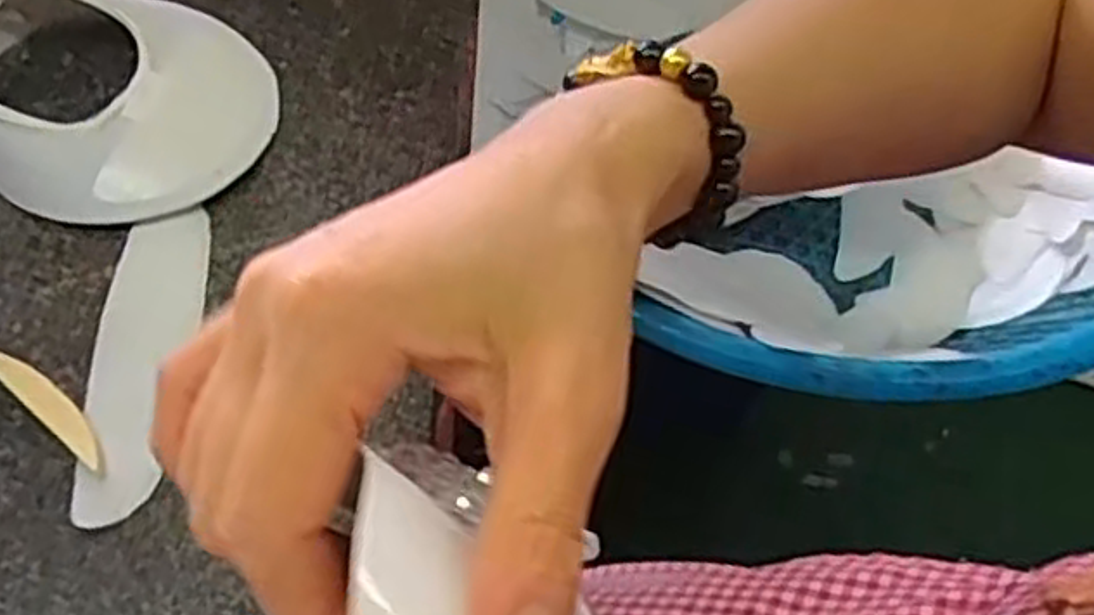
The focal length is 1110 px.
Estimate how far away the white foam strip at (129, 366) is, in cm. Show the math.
Edges: (178, 214), (97, 530)
True size ≈ 12.0 cm
Apparent size = √((178 − 97)² + (530 − 214)²) = 326 px
Depth = focal length × true size / apparent size = 1110 × 12.0 / 326 = 40.9 cm
